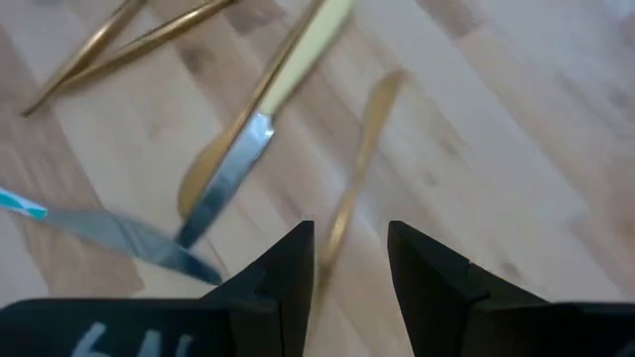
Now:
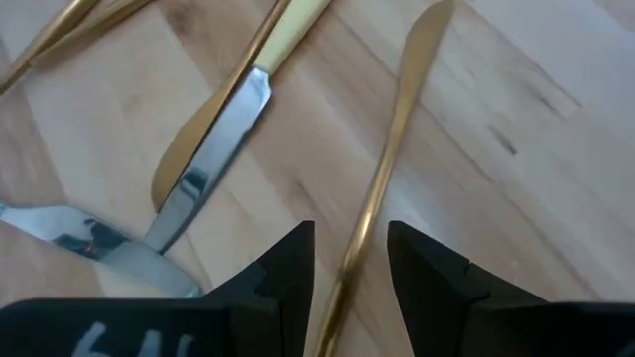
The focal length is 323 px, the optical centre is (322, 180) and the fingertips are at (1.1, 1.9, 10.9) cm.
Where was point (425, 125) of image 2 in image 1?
[377, 161]
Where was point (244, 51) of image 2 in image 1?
[249, 94]
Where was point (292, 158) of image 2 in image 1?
[285, 181]
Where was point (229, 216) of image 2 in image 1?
[239, 223]
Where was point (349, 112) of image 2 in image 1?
[327, 148]
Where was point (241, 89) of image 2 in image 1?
[248, 127]
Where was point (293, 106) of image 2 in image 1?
[286, 142]
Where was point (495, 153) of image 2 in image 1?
[421, 185]
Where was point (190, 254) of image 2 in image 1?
[211, 251]
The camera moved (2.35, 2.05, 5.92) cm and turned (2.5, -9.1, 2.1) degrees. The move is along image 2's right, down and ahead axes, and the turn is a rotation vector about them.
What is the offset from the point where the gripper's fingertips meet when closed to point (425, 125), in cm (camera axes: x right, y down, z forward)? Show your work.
Match in image 1: (377, 161)
Lens distortion: small
Corrected for the turn = (377, 161) rotated by (-2.5, 9.1, -2.1) degrees = (431, 172)
Shift in y = 172 - 125 = 47 px
Pixels from centre = 172 - 180 = -8 px
Depth = (focal length × move down - pixels from centre × move ahead) / shift = (323 × 2.05 - (-8) × 5.92) / 47 = (662.15 - (-47.36)) / 47 = 709.51 / 47 = 15.1 cm
Right of the camera = (x - centre x) × depth / focal length = (425 - 322) × 15.1 / 323 = 4.8 cm
Down from the camera = (y - centre y) × depth / focal length = (125 - 180) × 15.1 / 323 = -2.6 cm
From the fingertips = (right, down, depth) - fingertips = (4.8, -2.6, 15.1) - (1.1, 1.9, 10.9) = (3.7, -4.5, 4.2) cm
Between the fingers? no
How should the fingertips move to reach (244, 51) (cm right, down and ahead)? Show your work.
Match in image 1: (249, 94)
Lens distortion: small
Corrected for the turn = (249, 94) rotated by (-2.5, 9.1, -2.1) degrees = (299, 112)
Shift in y = 112 - 51 = 61 px
Pixels from centre = 112 - 180 = -68 px
Depth = (focal length × move down - pixels from centre × move ahead) / shift = (323 × 2.05 - (-68) × 5.92) / 61 = (662.15 - (-402.56)) / 61 = 1064.71 / 61 = 17.5 cm
Right of the camera = (x - centre x) × depth / focal length = (244 - 322) × 17.5 / 323 = -4.2 cm
Down from the camera = (y - centre y) × depth / focal length = (51 - 180) × 17.5 / 323 = -7.0 cm
From the fingertips = (right, down, depth) - fingertips = (-4.2, -7.0, 17.5) - (1.1, 1.9, 10.9) = (-5.3, -8.9, 6.6) cm
Between the fingers? no
